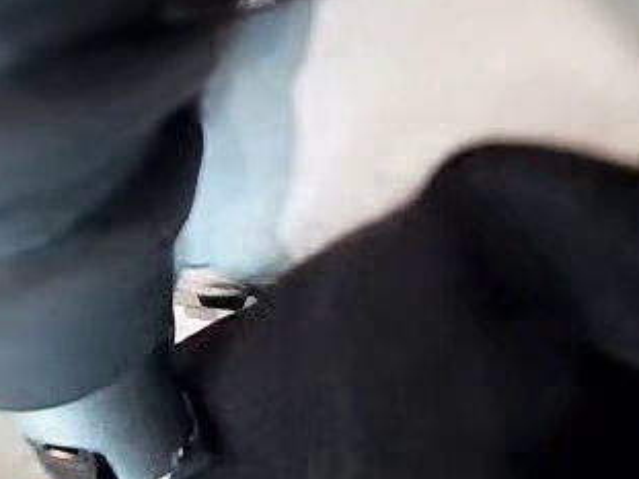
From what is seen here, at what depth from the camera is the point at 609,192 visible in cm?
6.9

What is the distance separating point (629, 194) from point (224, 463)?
69 mm

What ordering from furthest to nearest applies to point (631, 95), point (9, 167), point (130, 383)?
point (130, 383) → point (631, 95) → point (9, 167)

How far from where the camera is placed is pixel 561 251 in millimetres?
73

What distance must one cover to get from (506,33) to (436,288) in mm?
35

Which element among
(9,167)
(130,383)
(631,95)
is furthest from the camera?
(130,383)

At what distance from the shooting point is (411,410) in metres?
0.09

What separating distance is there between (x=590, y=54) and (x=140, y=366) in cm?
7.1

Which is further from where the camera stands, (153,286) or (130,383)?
(130,383)

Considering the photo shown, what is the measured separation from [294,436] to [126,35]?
0.06 m

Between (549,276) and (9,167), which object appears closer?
(9,167)

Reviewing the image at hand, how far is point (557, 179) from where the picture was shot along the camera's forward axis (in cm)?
7.2

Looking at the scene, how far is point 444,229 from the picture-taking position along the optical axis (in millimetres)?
82

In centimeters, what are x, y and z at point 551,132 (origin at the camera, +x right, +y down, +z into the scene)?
(2.7, -1.2, 7.3)

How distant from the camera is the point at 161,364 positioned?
3.72 inches

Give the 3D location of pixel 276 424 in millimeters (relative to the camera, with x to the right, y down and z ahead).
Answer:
(-6, 28, 92)

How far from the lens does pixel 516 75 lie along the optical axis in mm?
72

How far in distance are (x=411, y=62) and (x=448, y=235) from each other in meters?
0.02

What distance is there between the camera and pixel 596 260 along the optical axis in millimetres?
71

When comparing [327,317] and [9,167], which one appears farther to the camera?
[327,317]

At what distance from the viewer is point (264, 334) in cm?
10.2

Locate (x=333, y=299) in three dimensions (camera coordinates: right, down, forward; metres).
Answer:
(0.002, 0.009, 0.094)

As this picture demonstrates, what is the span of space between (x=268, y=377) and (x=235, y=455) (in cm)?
1.3
